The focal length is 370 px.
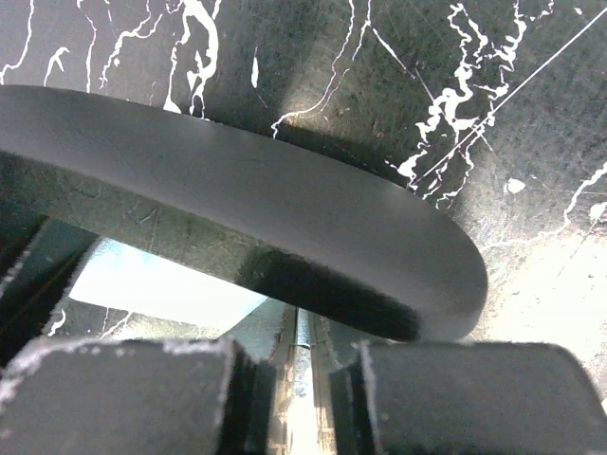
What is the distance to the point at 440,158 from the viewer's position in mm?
131

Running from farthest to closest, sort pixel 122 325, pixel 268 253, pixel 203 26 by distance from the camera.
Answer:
1. pixel 122 325
2. pixel 203 26
3. pixel 268 253

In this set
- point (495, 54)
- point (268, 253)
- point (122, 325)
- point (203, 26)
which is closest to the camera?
point (268, 253)

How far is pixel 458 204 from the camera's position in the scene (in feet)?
0.437

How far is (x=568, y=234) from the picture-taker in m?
0.127

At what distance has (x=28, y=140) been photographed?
81 mm

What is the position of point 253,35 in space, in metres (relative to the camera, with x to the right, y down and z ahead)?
(-0.020, -0.072, 0.136)

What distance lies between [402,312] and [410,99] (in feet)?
0.298

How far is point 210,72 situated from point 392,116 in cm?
7.2

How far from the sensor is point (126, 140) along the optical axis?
0.087 metres

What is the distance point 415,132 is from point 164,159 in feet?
0.286

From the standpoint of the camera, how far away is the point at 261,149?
99mm

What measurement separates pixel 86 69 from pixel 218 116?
64 millimetres

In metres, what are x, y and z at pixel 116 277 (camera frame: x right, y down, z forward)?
(-0.078, 0.019, 0.150)

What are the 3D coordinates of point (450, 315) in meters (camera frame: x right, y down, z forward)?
(0.025, 0.014, 0.064)

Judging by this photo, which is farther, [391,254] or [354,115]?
[354,115]

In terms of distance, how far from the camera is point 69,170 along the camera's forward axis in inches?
2.94

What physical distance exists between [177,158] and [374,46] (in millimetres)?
83

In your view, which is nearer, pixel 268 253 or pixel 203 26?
pixel 268 253

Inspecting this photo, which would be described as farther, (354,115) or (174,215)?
(354,115)

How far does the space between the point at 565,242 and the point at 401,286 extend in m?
0.097

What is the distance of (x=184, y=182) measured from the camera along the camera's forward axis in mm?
77

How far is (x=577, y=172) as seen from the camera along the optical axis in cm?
12.1
